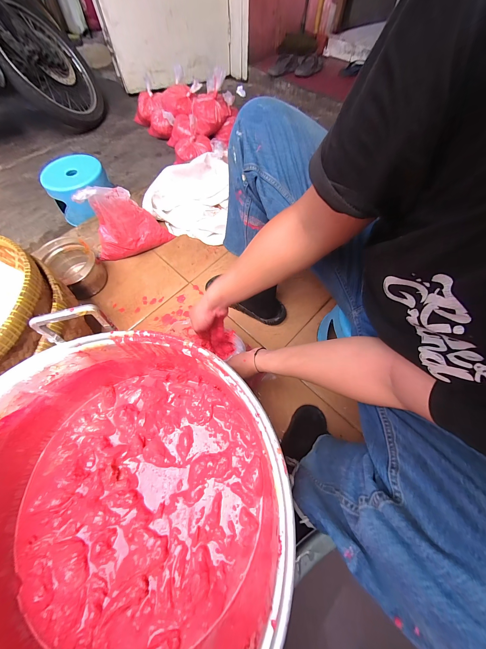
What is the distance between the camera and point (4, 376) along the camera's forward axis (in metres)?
0.361

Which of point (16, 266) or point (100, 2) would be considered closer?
point (16, 266)

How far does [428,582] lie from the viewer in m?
0.172

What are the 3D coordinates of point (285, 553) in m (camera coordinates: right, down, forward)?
(0.050, 0.271, 0.275)

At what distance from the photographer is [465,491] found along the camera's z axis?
0.604ft

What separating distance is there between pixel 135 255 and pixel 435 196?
833 mm

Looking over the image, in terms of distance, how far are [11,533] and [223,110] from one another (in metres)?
1.505

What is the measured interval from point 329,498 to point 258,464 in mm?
153

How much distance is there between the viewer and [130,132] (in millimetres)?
1177

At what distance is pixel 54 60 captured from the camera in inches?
38.60

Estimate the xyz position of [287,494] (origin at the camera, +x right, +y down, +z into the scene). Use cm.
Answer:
(5.8, 22.0, 30.1)

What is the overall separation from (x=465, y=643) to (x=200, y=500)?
39.3 cm

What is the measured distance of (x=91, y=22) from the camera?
1.546 m

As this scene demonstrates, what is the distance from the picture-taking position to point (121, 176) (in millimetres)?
1052

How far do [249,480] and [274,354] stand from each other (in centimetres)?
25.7

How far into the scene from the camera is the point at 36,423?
0.446 metres

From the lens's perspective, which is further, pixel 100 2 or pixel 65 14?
pixel 65 14

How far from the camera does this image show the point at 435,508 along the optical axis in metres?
0.191

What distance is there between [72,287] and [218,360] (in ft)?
1.944

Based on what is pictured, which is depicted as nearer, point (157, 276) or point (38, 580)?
point (38, 580)

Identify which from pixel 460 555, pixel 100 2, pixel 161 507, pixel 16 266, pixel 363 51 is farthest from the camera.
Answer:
pixel 363 51

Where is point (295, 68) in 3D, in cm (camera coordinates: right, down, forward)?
(30.2, -145.7, 132.2)

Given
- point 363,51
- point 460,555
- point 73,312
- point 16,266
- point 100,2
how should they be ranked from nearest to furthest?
1. point 460,555
2. point 73,312
3. point 16,266
4. point 100,2
5. point 363,51
